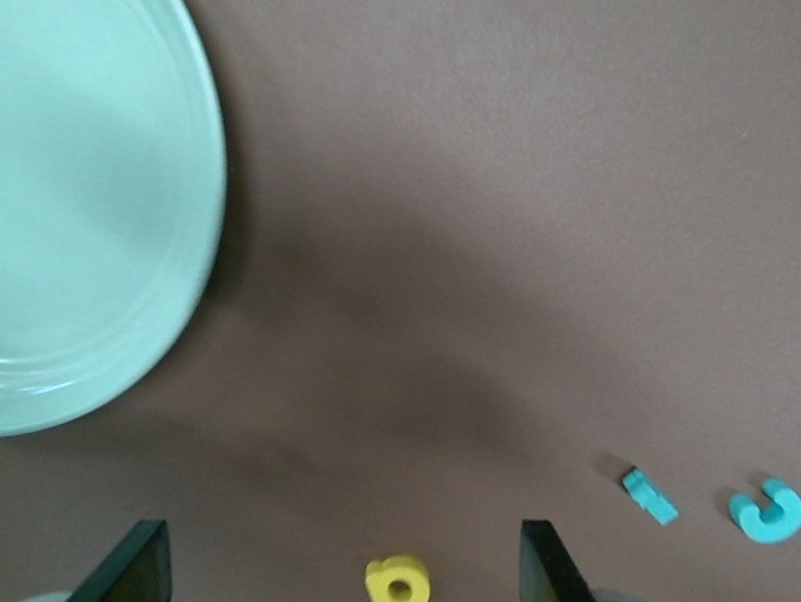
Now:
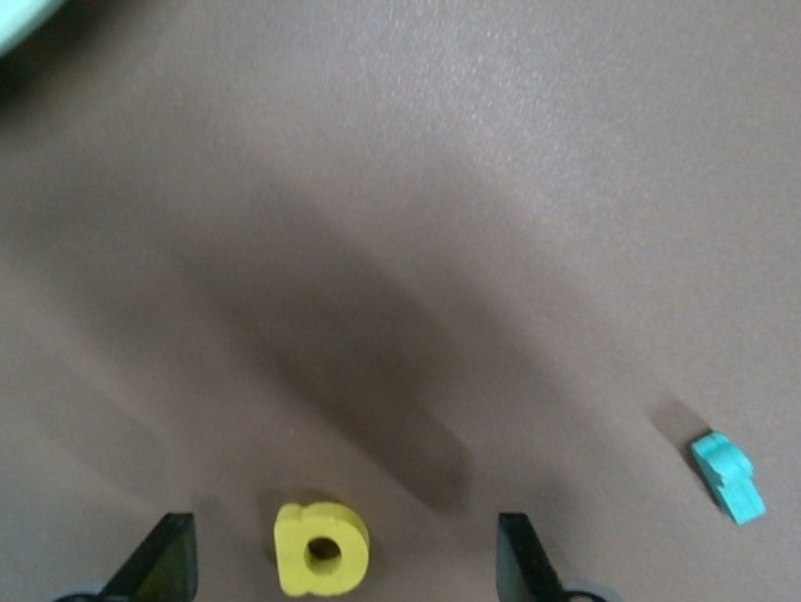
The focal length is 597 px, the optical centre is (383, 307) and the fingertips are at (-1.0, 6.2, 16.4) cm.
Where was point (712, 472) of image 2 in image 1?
[639, 494]
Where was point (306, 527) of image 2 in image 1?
[386, 574]
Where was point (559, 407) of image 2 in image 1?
[532, 472]
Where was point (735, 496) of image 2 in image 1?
[658, 507]
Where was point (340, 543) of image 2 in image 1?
[409, 581]
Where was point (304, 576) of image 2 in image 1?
out of view
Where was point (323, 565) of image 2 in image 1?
[400, 597]
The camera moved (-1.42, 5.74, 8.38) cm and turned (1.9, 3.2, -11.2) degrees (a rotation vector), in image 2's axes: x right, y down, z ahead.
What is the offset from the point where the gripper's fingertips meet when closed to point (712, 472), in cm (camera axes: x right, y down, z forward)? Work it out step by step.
In image 1: (639, 494)
Lens distortion: small
With the camera's turn undone = (639, 494) rotated by (-1.9, -3.2, 11.2) degrees = (561, 555)
Disparity in x = 561 - 712 = -151 px
Pixels from centre = 561 - 383 = 178 px
Depth = (focal length · move right - pixels from centre · move ahead) / disparity = (597 · (-1.42) - 178 · 8.38) / (-151) = (-847.74 - 1491.64) / (-151) = -2339.38 / (-151) = 15.5 cm
Right of the camera = (x - centre x) · depth / focal length = (712 - 383) · 15.5 / 597 = 8.5 cm
Down from the camera = (y - centre y) · depth / focal length = (472 - 307) · 15.5 / 597 = 4.3 cm
From the fingertips = (right, down, depth) - fingertips = (8.5, 4.3, 15.5) - (-1.0, 6.2, 16.4) = (9.5, -1.9, -0.9) cm
If I closed now, would that point be between the fingertips? no
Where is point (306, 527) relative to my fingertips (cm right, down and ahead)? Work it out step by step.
In image 1: (386, 574)
Lens distortion: small
With the camera's turn undone = (386, 574) rotated by (-1.9, -3.2, 11.2) degrees = (298, 591)
Disparity in y = 591 - 527 = 64 px
Pixels from centre = 591 - 307 = 284 px
Depth = (focal length · move down - pixels from centre · move ahead) / disparity = (597 · 5.74 - 284 · 8.38) / 64 = (3426.78 - 2379.92) / 64 = 1046.86 / 64 = 16.4 cm
Right of the camera = (x - centre x) · depth / focal length = (306 - 383) · 16.4 / 597 = -2.1 cm
Down from the camera = (y - centre y) · depth / focal length = (527 - 307) · 16.4 / 597 = 6.0 cm
From the fingertips = (right, down, depth) - fingertips = (-2.1, 6.0, 16.4) - (-1.0, 6.2, 16.4) = (-1.1, -0.2, 0.0) cm
If I closed now, would that point be between the fingertips? yes
